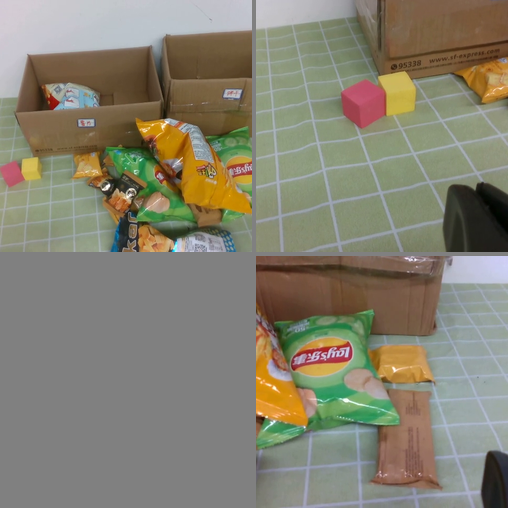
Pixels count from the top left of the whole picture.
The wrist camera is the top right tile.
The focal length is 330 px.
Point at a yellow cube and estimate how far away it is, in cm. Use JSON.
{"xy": [398, 92], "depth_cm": 38.7}
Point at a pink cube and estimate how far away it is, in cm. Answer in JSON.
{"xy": [363, 102], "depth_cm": 37.5}
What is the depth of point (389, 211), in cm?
30.7
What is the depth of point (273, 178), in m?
0.35
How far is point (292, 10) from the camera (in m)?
0.61
